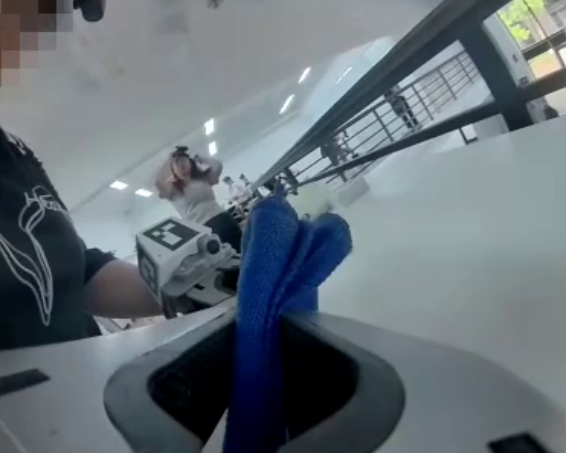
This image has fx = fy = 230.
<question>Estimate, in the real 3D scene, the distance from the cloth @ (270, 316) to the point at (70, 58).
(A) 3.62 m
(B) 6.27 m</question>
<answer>A</answer>
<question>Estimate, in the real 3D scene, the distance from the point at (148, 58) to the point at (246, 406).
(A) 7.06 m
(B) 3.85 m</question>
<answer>B</answer>
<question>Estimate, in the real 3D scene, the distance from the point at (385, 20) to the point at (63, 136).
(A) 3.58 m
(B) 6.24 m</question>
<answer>B</answer>
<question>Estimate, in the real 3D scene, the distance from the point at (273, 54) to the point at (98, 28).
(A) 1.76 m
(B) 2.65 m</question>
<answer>B</answer>
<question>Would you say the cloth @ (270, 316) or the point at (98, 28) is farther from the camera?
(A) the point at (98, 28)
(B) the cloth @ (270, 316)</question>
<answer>A</answer>
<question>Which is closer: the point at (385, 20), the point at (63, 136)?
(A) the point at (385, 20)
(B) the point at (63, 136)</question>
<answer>B</answer>
